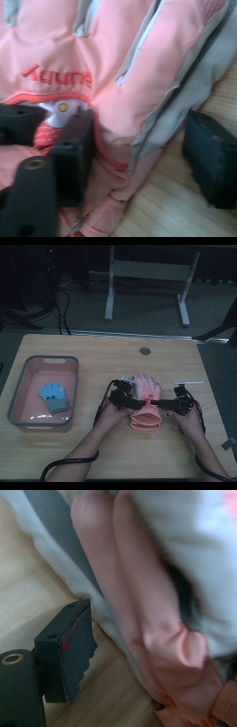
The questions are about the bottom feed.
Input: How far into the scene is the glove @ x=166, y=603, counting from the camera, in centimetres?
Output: 7.1 centimetres, roughly.
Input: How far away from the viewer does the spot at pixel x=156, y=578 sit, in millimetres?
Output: Depth: 70 millimetres.
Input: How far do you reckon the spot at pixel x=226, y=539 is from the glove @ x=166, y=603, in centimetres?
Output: Around 2.7 centimetres, point to point.
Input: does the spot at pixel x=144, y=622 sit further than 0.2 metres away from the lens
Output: No.
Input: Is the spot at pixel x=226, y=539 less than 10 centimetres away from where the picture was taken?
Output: Yes.
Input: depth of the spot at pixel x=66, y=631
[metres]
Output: The spot at pixel x=66, y=631 sits about 0.072 metres away.
